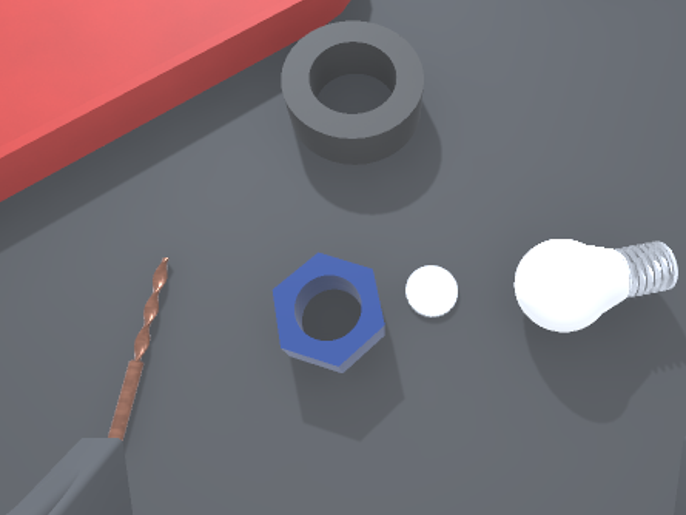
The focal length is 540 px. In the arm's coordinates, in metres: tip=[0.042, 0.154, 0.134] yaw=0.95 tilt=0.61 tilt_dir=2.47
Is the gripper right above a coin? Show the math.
Coin: pixel (432, 292)
Going straight down, the gripper lands at: (396, 463)
Offset right in the image ≈ 0.012 m
Offset up in the image ≈ 0.054 m
Image right, in the arm's axes = (cos(yaw), sin(yaw)) = (cos(0.95), sin(0.95)) = (0.582, 0.813)
Image up, in the arm's axes = (-sin(yaw), cos(yaw)) = (-0.813, 0.582)
Move = offset right × image right + offset up × image up = 0.012 × (0.582, 0.813) + 0.054 × (-0.813, 0.582) = (-0.037, 0.041) m
Target = tip + move = (0.042, 0.154) + (-0.037, 0.041) = (0.005, 0.195) m
Distance to move = √((-0.037)² + 0.041²) = 0.055 m
Lined up (within 0.02 m)? 0.055 ≥ 0.02, so no
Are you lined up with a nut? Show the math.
Nut: pixel (309, 287)
Going straight down, the gripper lands at: (396, 463)
Offset right in the image ≈ -0.029 m
Offset up in the image ≈ 0.052 m
Image right, in the arm's axes = (cos(yaw), sin(yaw)) = (cos(0.95), sin(0.95)) = (0.582, 0.813)
Image up, in the arm's axes = (-sin(yaw), cos(yaw)) = (-0.813, 0.582)
Move = offset right × image right + offset up × image up = -0.029 × (0.582, 0.813) + 0.052 × (-0.813, 0.582) = (-0.059, 0.007) m
Target = tip + move = (0.042, 0.154) + (-0.059, 0.007) = (-0.017, 0.161) m
Distance to move = √((-0.059)² + 0.007²) = 0.059 m
Lined up (within 0.02 m)? 0.059 ≥ 0.02, so no
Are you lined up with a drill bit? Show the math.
Drill bit: pixel (139, 352)
Going straight down, the gripper lands at: (396, 463)
Offset right in the image ≈ -0.083 m
Offset up in the image ≈ 0.033 m
Image right, in the arm's axes = (cos(yaw), sin(yaw)) = (cos(0.95), sin(0.95)) = (0.582, 0.813)
Image up, in the arm's axes = (-sin(yaw), cos(yaw)) = (-0.813, 0.582)
Move = offset right × image right + offset up × image up = -0.083 × (0.582, 0.813) + 0.033 × (-0.813, 0.582) = (-0.075, -0.048) m
Target = tip + move = (0.042, 0.154) + (-0.075, -0.048) = (-0.033, 0.106) m
Distance to move = √((-0.075)² + (-0.048)²) = 0.089 m
Lined up (within 0.02 m)? 0.089 ≥ 0.02, so no
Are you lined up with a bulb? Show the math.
Bulb: pixel (588, 279)
Going straight down, the gripper lands at: (396, 463)
Offset right in the image ≈ 0.057 m
Offset up in the image ≈ 0.051 m
Image right, in the arm's axes = (cos(yaw), sin(yaw)) = (cos(0.95), sin(0.95)) = (0.582, 0.813)
Image up, in the arm's axes = (-sin(yaw), cos(yaw)) = (-0.813, 0.582)
Move = offset right × image right + offset up × image up = 0.057 × (0.582, 0.813) + 0.051 × (-0.813, 0.582) = (-0.008, 0.076) m
Target = tip + move = (0.042, 0.154) + (-0.008, 0.076) = (0.034, 0.230) m
Distance to move = √((-0.008)² + 0.076²) = 0.076 m
Lined up (within 0.02 m)? 0.076 ≥ 0.02, so no
